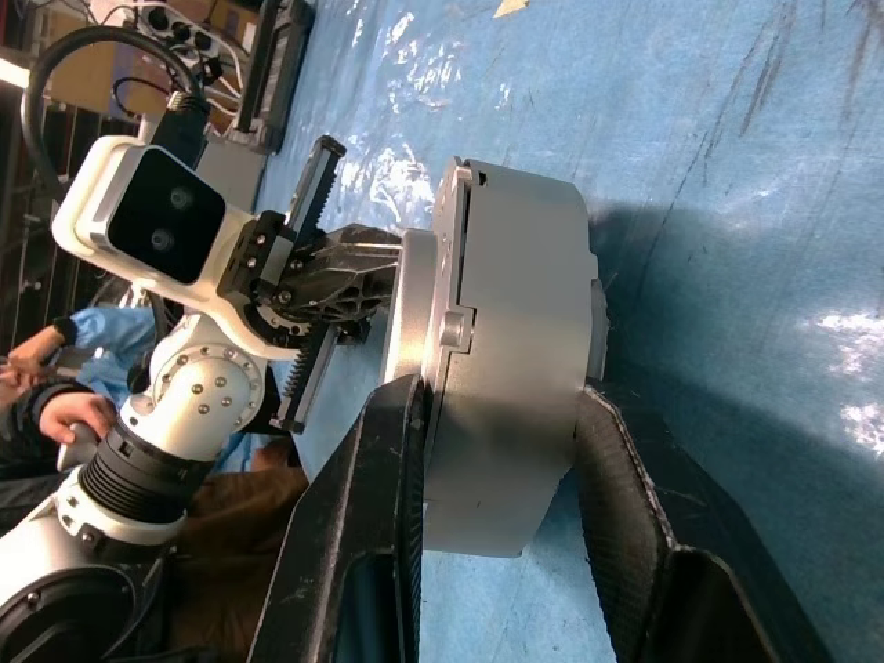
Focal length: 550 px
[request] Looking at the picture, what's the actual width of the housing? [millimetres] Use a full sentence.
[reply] In reality, the housing is 31 mm wide.
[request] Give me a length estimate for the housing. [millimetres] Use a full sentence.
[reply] A ruler laid along the housing would read about 77 mm.
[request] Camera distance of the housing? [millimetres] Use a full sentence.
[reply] The photo places the housing at a depth of 90 mm.
